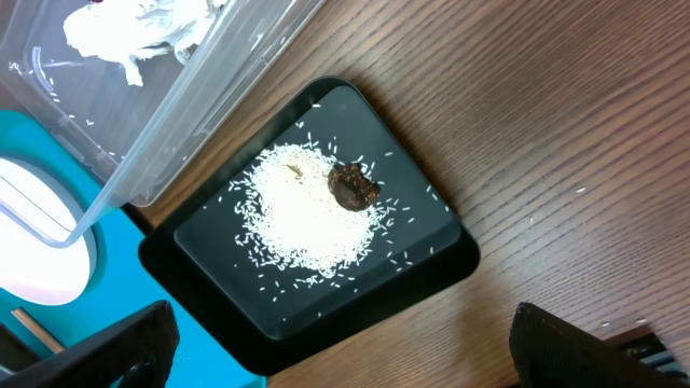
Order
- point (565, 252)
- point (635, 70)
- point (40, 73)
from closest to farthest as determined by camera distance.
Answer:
1. point (635, 70)
2. point (565, 252)
3. point (40, 73)

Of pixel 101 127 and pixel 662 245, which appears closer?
pixel 662 245

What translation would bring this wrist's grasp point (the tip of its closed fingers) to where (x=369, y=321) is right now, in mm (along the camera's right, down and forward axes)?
(25, 83, 223)

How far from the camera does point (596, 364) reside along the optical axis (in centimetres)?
6.4

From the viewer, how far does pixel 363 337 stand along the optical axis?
366mm

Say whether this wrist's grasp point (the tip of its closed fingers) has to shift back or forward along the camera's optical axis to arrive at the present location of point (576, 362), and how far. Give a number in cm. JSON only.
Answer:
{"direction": "back", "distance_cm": 2.6}

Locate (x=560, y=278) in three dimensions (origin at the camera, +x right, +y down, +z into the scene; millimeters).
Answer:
(186, 74, 297)

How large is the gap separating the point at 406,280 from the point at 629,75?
0.224m

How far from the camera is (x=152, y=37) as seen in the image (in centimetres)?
24.0

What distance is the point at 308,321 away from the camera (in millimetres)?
370

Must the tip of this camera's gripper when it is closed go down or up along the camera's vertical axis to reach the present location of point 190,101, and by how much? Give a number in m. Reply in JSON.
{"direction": "up", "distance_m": 0.096}

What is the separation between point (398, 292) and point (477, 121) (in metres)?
0.163

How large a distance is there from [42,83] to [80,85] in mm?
40

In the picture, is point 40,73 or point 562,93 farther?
point 40,73

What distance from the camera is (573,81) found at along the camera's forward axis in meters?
0.241

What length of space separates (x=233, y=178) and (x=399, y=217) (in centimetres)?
15.6

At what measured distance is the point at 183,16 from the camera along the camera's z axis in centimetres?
24.5

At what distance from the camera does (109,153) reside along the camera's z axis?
0.337 meters

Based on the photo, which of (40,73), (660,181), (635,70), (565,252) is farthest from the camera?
(40,73)

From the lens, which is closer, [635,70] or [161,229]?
[635,70]

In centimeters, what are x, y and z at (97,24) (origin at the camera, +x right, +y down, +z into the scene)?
(-16.0, -11.0, 22.7)

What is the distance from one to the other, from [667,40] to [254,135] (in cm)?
30.0

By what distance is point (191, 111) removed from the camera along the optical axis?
261mm

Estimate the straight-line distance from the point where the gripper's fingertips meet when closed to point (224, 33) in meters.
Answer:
0.158

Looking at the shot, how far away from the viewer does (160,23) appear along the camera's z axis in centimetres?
23.8

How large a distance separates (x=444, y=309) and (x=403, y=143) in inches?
6.53

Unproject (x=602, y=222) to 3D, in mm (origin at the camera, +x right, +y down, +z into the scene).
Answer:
(205, 24, 272)
